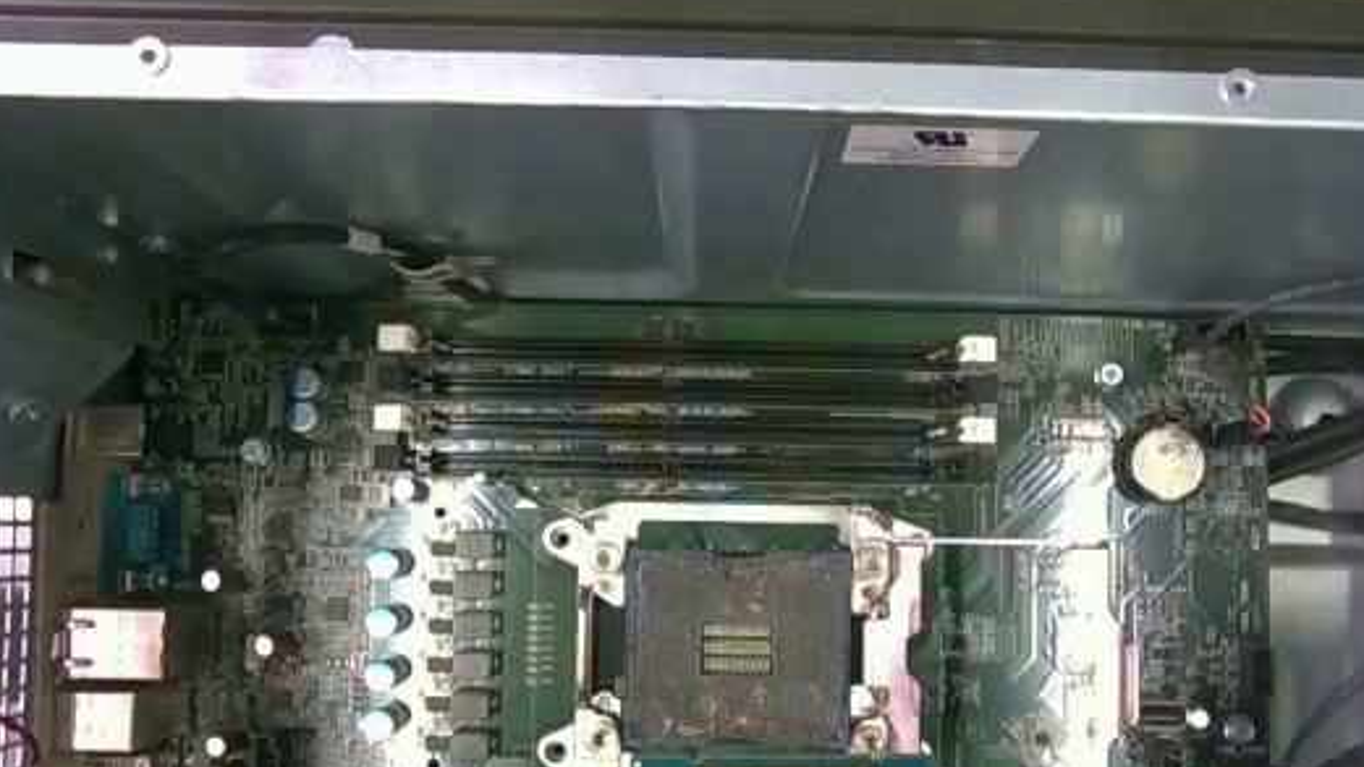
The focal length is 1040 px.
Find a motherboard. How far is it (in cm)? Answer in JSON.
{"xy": [448, 569], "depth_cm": 27.6}
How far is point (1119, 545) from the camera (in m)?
0.28
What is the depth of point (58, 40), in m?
0.13
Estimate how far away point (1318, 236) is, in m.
0.20
